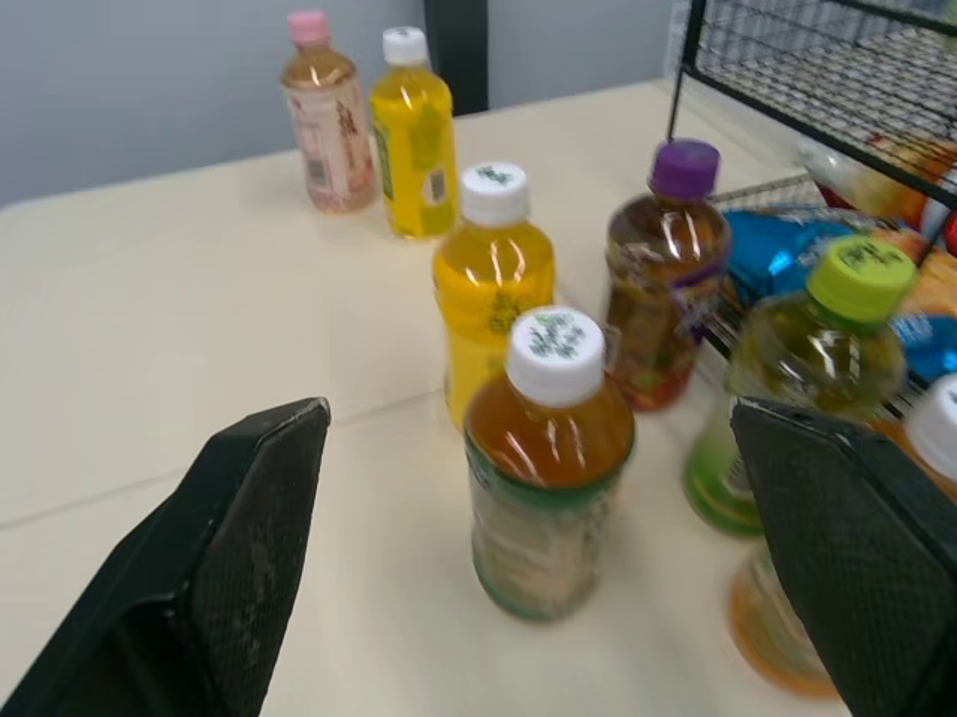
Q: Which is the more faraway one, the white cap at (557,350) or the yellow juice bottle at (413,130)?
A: As for the white cap at (557,350) and the yellow juice bottle at (413,130), the farther away is the yellow juice bottle.
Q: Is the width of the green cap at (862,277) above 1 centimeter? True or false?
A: True.
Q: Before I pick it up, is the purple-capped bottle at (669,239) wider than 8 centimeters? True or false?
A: False.
